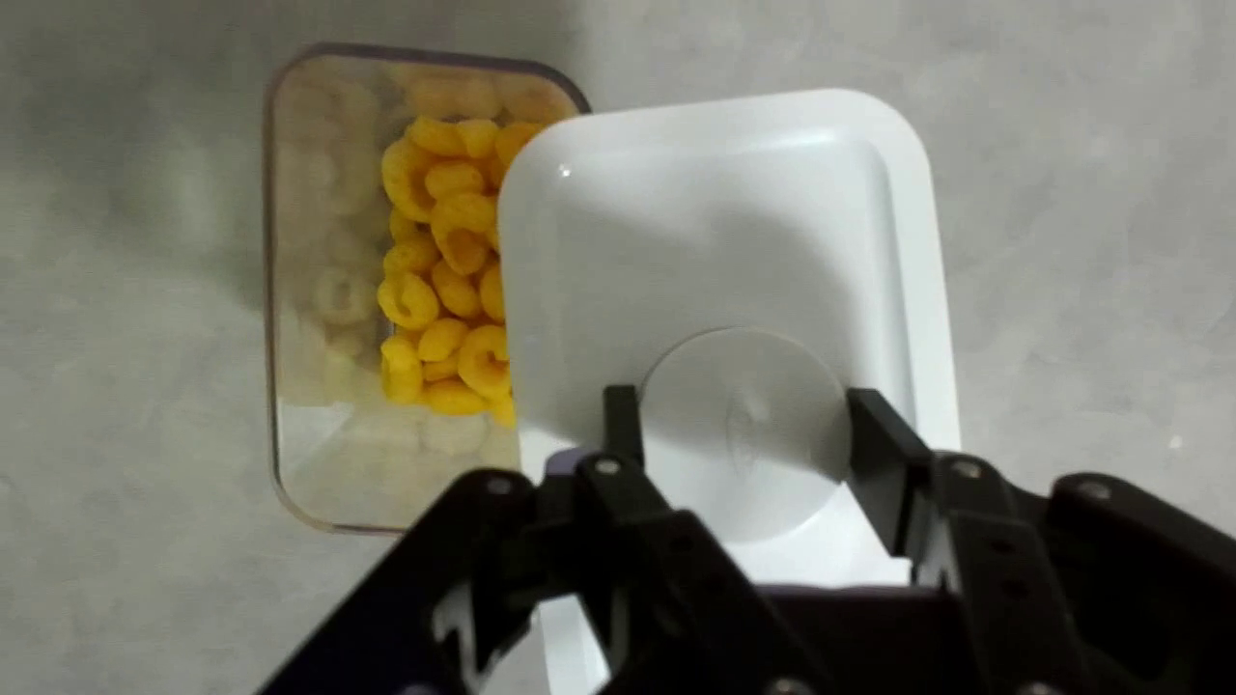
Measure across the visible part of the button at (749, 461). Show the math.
Physical size ≈ 5.1 cm
Edge pixels: (731, 328), (761, 543)
Size in pixels = sqrt((761 - 731)^2 + (543 - 328)^2) = 217 px
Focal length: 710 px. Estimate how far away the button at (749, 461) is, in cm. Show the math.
Depth = focal length * physical size / size in pixels = 710 * 5.1 / 217 = 16.7 cm
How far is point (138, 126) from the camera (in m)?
0.355
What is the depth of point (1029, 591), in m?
0.087
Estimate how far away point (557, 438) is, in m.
0.175
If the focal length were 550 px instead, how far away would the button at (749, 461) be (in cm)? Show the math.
Depth = focal length * physical size / size in pixels = 550 * 5.1 / 217 = 12.9 cm
